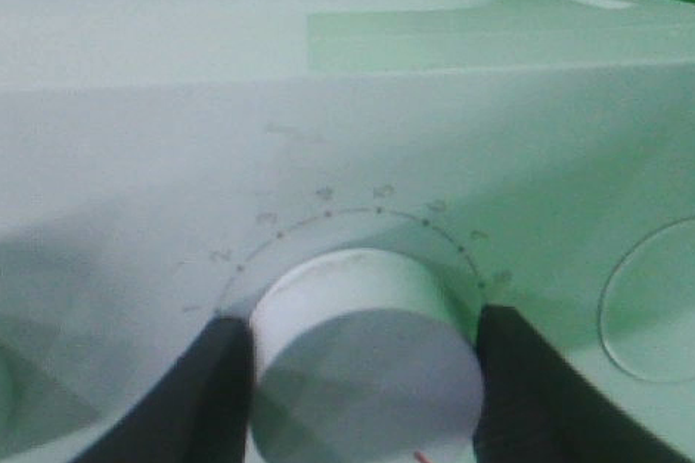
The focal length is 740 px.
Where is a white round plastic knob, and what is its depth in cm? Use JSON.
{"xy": [365, 360], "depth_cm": 10.6}
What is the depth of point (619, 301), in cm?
13.1
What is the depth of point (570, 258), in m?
0.126
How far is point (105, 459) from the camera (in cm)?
7.2
